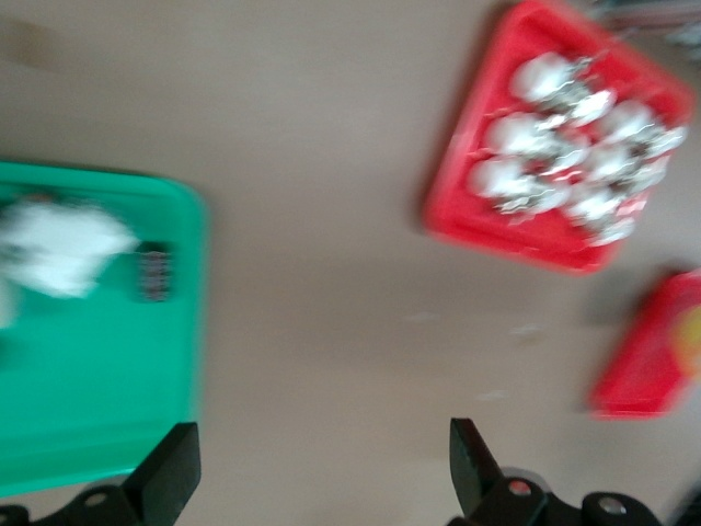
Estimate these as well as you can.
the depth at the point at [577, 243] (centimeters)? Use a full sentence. The point at [577, 243] has a depth from the camera of 61 cm.
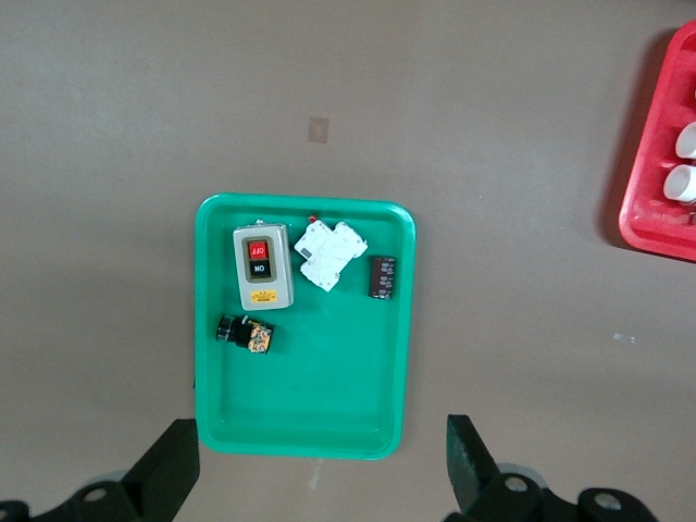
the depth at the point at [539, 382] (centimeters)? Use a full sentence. The point at [539, 382] has a depth from the camera of 55 cm.
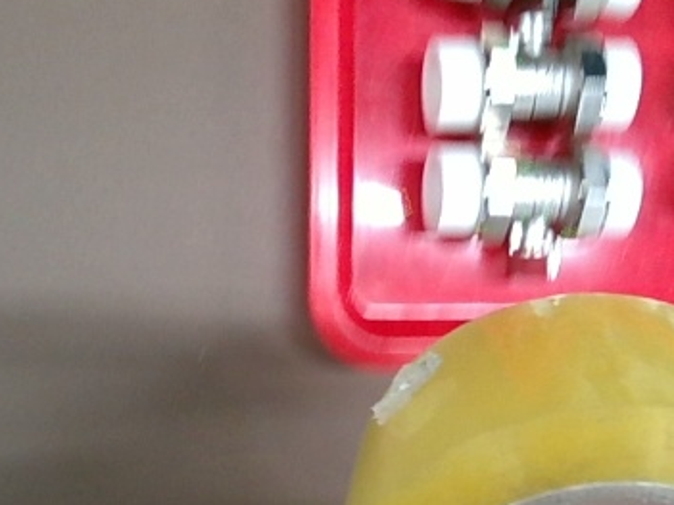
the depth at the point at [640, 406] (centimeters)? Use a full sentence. The point at [640, 406] has a depth from the camera of 11 cm.
